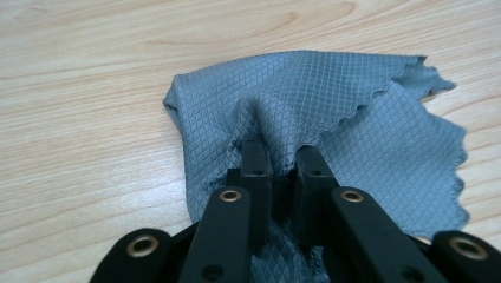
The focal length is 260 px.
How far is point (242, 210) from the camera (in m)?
0.07
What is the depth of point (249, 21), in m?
0.17
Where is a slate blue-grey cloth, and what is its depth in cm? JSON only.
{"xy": [331, 100], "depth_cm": 10.1}
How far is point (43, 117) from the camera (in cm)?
13.6
